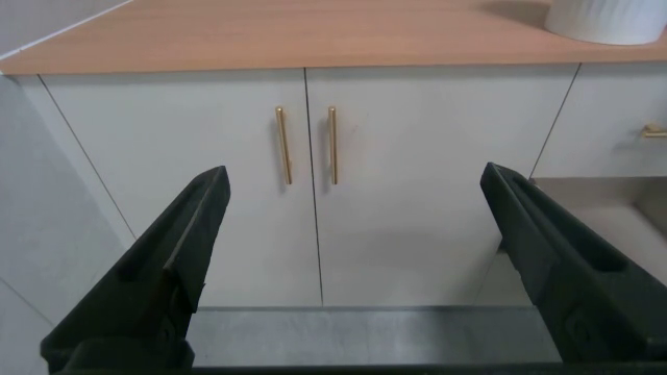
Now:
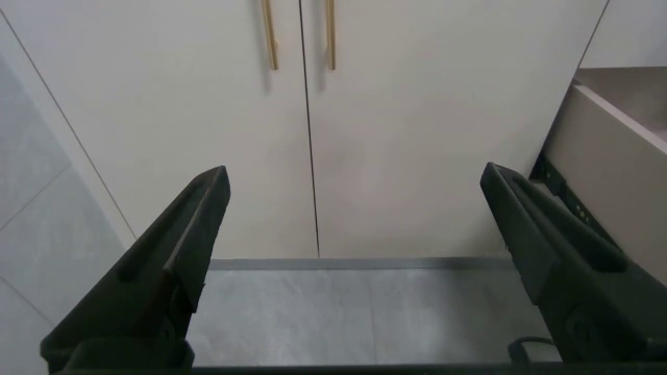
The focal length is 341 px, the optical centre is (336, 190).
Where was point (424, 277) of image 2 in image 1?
[415, 321]
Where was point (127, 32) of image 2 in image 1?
[172, 154]
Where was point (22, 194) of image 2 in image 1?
[85, 273]
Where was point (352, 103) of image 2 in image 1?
[351, 200]
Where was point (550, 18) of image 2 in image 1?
[508, 146]
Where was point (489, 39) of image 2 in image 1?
[460, 159]
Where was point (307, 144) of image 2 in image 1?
[314, 227]
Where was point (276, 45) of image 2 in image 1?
[290, 163]
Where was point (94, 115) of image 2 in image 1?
[140, 206]
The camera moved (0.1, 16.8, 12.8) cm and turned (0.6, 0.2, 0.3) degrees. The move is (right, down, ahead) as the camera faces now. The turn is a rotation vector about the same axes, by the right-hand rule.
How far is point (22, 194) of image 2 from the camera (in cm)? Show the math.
Match in image 1: (85, 273)
Lens distortion: too large to triangulate
Estimated depth ≈ 52.8 cm
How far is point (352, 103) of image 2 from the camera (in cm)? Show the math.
Match in image 1: (351, 200)
Lens distortion: small
With the camera's turn undone = (351, 200) rotated by (-0.6, -0.2, -0.3) degrees = (350, 203)
Shift in y = 203 − 103 = 100 px
Pixels from centre = 203 − 190 = 13 px
Depth = (focal length × move down − pixels from centre × move ahead) ÷ shift = (341 × 16.8 − 13 × 12.8) ÷ 100 = (5728.8 − 166.4) ÷ 100 = 5562.4 ÷ 100 = 55.6 cm
